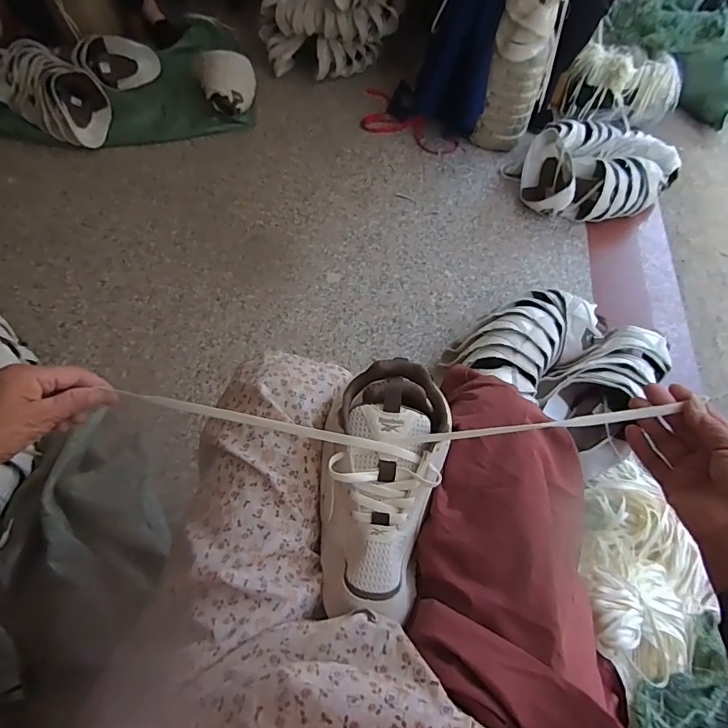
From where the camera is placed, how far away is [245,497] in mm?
402

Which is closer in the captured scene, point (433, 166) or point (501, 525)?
point (501, 525)

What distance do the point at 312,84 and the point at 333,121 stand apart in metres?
0.249

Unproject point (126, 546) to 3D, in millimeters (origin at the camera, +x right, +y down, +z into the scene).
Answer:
(-402, 307, 788)

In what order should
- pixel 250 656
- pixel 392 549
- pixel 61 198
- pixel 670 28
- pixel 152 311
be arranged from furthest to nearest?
pixel 670 28, pixel 61 198, pixel 152 311, pixel 392 549, pixel 250 656

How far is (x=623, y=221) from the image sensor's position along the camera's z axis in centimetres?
126.1

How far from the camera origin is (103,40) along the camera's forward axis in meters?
1.397

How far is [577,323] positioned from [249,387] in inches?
27.98

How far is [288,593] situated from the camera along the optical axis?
377 mm

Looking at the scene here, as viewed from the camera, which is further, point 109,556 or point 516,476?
point 109,556

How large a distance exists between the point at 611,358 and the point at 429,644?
2.304 ft

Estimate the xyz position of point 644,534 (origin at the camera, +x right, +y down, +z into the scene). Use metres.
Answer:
(0.482, 0.289, 0.782)

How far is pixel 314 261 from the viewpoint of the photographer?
110.9cm

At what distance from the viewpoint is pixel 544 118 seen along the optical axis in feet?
4.497

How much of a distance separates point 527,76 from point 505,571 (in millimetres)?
1299

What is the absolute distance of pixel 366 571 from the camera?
15.07 inches

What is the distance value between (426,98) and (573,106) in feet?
1.747

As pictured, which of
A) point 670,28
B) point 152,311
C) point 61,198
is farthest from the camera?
point 670,28

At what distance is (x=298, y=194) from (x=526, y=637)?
1.162m

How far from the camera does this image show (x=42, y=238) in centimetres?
112.4

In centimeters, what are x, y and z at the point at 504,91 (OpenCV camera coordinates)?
(40.4, -78.3, 122.3)

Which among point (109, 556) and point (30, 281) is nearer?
point (109, 556)

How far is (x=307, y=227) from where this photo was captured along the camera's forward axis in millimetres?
1172
